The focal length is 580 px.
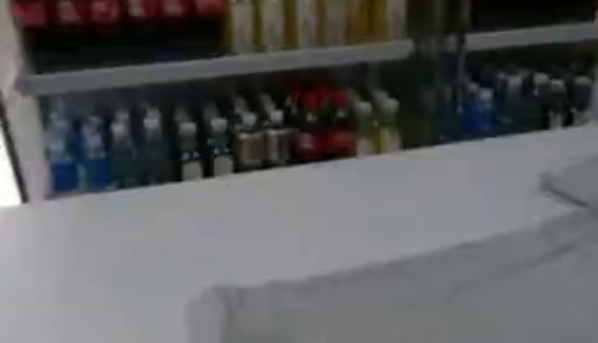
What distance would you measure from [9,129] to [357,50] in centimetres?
77.0

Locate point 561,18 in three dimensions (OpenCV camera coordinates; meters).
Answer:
(0.654, -0.376, 1.510)

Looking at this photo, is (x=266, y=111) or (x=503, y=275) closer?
(x=503, y=275)

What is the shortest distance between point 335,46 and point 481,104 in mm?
432

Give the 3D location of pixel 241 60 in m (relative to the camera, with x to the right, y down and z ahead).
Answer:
(-0.128, -0.240, 1.309)

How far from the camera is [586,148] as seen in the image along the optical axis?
0.641m

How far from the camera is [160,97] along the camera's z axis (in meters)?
1.494

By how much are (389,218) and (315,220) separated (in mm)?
64

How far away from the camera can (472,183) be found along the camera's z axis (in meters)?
0.565

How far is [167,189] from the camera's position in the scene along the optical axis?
1.864ft

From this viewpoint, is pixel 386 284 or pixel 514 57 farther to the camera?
pixel 514 57

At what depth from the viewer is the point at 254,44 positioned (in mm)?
1336

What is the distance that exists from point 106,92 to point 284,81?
17.79 inches

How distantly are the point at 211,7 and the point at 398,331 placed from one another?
104.4 cm

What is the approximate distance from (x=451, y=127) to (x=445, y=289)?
107.1cm

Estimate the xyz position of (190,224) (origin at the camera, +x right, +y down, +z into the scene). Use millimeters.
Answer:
(-95, 47, 503)

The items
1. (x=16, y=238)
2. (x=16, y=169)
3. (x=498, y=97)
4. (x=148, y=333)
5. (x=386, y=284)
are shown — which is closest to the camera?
(x=148, y=333)

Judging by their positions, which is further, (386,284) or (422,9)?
(422,9)

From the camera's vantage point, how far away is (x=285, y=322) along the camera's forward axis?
38.2cm

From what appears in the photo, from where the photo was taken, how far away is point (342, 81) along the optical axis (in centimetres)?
156.8

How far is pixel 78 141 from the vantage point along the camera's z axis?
4.400 feet

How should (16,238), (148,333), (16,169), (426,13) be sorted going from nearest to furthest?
(148,333)
(16,238)
(16,169)
(426,13)

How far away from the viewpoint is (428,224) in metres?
0.496
